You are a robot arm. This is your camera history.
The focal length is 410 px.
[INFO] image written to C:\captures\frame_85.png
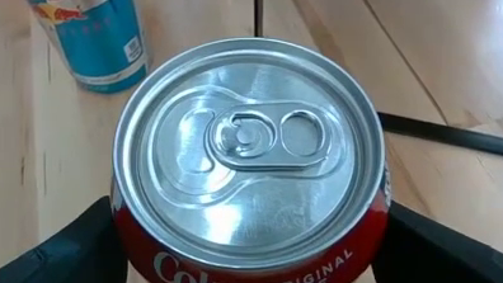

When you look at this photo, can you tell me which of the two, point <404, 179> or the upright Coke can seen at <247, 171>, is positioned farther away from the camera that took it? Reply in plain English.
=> For point <404, 179> versus the upright Coke can seen at <247, 171>, the deeper object is point <404, 179>.
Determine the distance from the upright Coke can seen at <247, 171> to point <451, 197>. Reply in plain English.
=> The distance from the upright Coke can seen at <247, 171> to point <451, 197> is 0.16 meters.
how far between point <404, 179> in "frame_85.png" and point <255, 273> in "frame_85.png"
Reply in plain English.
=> The actual distance between point <404, 179> in "frame_85.png" and point <255, 273> in "frame_85.png" is close to 0.16 meters.
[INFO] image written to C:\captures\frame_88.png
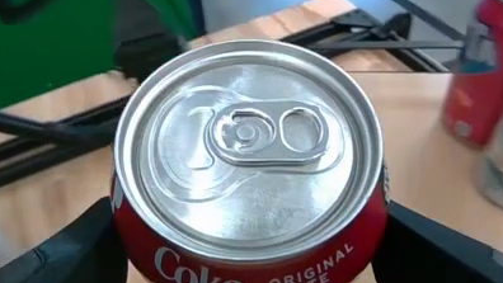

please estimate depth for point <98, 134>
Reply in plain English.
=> The z-distance from the camera to point <98, 134> is 0.59 meters.
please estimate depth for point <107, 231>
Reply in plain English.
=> From the look of it, point <107, 231> is 0.08 meters from the camera.
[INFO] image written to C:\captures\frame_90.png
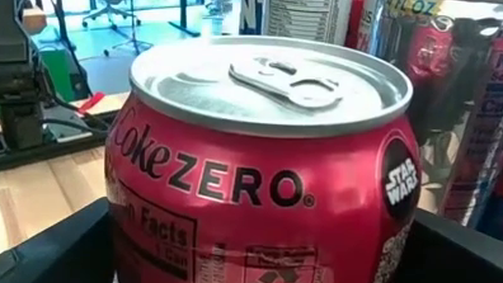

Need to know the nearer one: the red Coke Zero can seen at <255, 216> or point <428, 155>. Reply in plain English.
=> Of the red Coke Zero can seen at <255, 216> and point <428, 155>, the lower depth value goes to the red Coke Zero can seen at <255, 216>.
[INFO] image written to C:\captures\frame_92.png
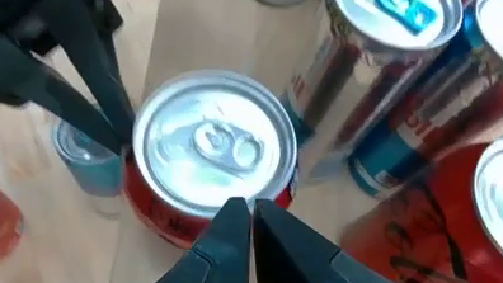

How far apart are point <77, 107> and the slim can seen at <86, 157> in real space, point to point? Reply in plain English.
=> The distance from point <77, 107> to the slim can seen at <86, 157> is 0.10 meters.
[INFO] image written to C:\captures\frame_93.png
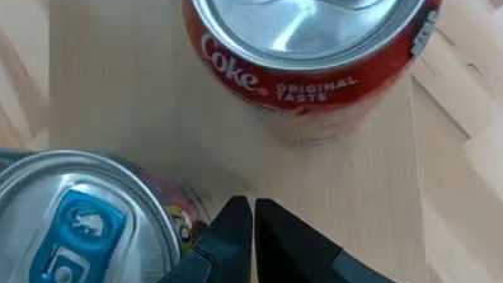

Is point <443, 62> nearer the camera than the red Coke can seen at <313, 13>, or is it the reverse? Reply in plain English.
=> When point <443, 62> and the red Coke can seen at <313, 13> are compared by distance to the camera, the closer is the red Coke can seen at <313, 13>.
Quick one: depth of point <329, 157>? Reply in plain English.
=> The camera sees point <329, 157> at a depth of 0.21 meters.
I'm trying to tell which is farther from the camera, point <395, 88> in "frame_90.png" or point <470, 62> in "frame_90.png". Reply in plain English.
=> When point <395, 88> in "frame_90.png" and point <470, 62> in "frame_90.png" are compared by camera distance, the farther is point <470, 62> in "frame_90.png".
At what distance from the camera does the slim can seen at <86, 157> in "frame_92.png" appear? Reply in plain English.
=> The range from the camera to the slim can seen at <86, 157> in "frame_92.png" is 0.27 meters.
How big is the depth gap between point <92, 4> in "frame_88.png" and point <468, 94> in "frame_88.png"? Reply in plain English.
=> Point <92, 4> in "frame_88.png" sits deeper in the scene than point <468, 94> in "frame_88.png", by 1.03 meters.
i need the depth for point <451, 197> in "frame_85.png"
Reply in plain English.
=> Point <451, 197> in "frame_85.png" is at a depth of 0.21 meters.
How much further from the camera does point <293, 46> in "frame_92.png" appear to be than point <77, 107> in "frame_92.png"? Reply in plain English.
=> With point <77, 107> in "frame_92.png" set to zero depth, point <293, 46> in "frame_92.png" sits at 0.14 meters.
